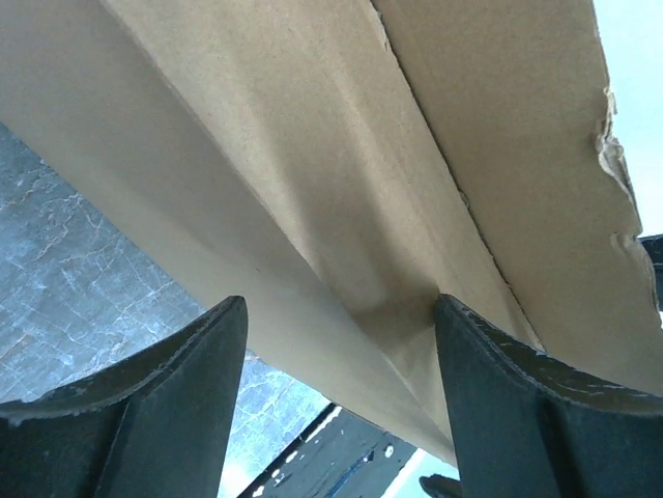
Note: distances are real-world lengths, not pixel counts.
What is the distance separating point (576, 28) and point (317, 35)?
60 millimetres

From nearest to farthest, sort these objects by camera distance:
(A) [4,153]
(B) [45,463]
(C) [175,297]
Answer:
(B) [45,463]
(A) [4,153]
(C) [175,297]

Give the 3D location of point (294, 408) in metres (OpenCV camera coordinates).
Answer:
(-0.028, 0.122, 0.343)

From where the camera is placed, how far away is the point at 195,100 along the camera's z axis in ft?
0.324

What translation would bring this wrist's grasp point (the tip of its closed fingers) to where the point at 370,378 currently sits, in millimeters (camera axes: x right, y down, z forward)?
(12, 29, 16)

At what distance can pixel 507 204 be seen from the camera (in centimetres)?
14.4

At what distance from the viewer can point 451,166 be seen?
145 mm

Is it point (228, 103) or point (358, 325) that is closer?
point (228, 103)

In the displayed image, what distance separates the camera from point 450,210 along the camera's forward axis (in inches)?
5.85

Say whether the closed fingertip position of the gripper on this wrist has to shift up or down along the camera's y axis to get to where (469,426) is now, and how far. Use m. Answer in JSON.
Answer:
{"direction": "down", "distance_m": 0.023}

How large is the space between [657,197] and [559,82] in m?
0.568

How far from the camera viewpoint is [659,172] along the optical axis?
0.535 metres

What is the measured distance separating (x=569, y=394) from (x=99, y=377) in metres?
0.082

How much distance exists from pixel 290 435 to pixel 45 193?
0.767 feet

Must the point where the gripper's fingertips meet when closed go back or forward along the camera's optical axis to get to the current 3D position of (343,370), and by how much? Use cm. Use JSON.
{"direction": "forward", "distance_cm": 2.5}

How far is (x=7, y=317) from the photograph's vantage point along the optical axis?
0.725 ft

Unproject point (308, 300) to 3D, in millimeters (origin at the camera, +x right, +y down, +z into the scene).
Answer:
(-7, 16, 141)

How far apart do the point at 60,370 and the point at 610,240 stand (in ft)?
0.848

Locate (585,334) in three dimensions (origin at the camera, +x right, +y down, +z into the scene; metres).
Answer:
(0.099, 0.033, 0.169)

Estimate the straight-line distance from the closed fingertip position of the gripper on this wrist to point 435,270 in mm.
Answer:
34

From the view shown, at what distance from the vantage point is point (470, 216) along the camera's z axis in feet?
0.514

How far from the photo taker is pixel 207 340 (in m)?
0.106

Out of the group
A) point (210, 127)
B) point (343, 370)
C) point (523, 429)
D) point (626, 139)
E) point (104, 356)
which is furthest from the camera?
point (626, 139)

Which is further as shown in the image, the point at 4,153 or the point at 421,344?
the point at 4,153

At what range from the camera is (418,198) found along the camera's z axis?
13.9cm

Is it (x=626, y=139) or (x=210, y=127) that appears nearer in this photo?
(x=210, y=127)
